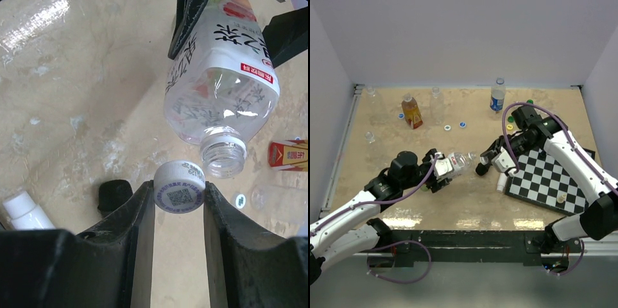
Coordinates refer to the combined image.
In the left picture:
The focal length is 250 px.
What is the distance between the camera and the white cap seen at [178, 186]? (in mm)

132 mm

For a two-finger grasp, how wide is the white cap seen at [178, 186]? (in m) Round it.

0.03 m

